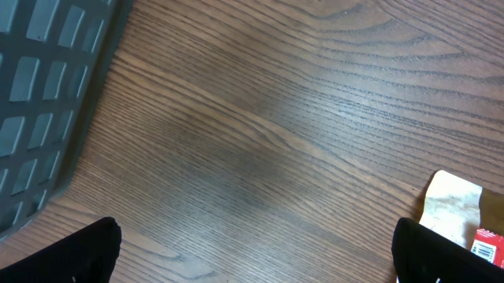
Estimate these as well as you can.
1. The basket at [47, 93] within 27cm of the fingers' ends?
Yes
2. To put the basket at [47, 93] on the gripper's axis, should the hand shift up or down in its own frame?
Up
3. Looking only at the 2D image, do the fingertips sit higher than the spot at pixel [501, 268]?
Yes
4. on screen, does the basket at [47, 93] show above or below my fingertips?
Above
